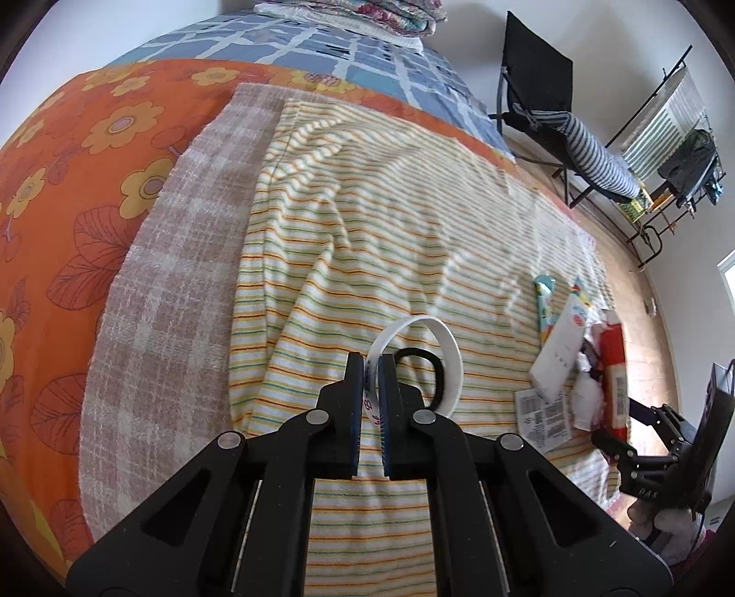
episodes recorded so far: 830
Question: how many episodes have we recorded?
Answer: We've recorded 830 episodes so far.

Question: Relative to the camera, is the striped towel at (394,239) nearer than the brown checked towel at (183,256)? Format: JSON
Answer: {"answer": false}

Question: camera to the blue checked blanket at (321,50) distance pls
Report lengths in cm. Format: JSON
Answer: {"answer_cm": 48.5}

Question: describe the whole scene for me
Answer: A black gripper reaches over a striped cloth laid on a greyish-brown checked cloth and an orange floral cover, with a white ring at its fingertips. A few small packets and a second black gripper are on the right. A black chair, a drying rack and blue patterned bedding are in the background.

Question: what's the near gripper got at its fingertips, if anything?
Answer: The edge of a white ring is between its fingertips.

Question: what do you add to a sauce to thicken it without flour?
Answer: A cornstarch slurry

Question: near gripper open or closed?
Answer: Nearly closed, narrow gap left

